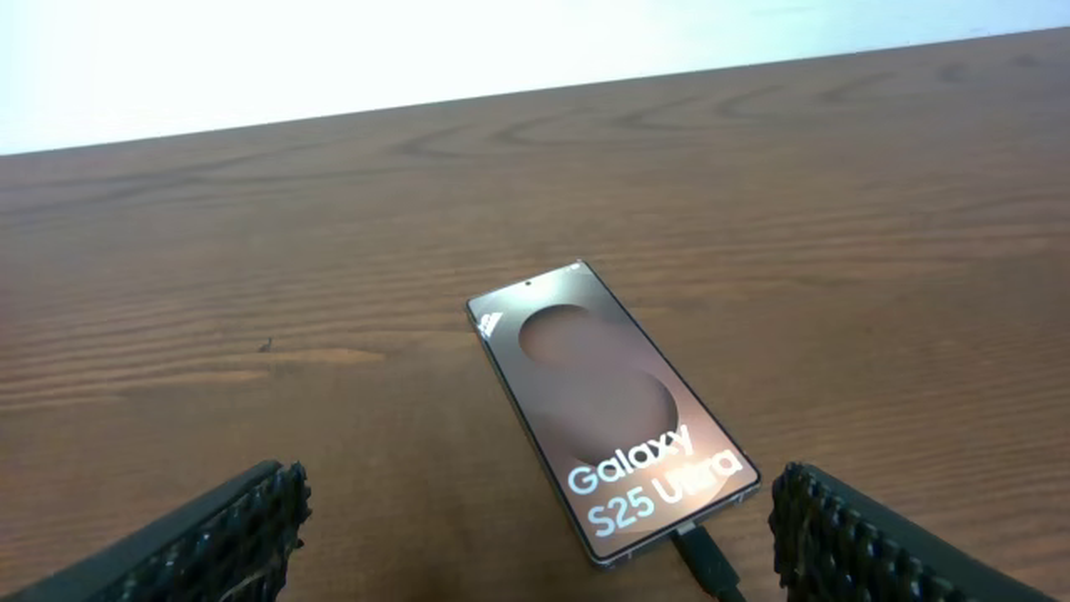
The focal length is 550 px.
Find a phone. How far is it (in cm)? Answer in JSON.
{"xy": [647, 467], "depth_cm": 22.7}
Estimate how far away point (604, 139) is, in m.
0.470
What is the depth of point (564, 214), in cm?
38.5
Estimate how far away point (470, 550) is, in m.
0.211
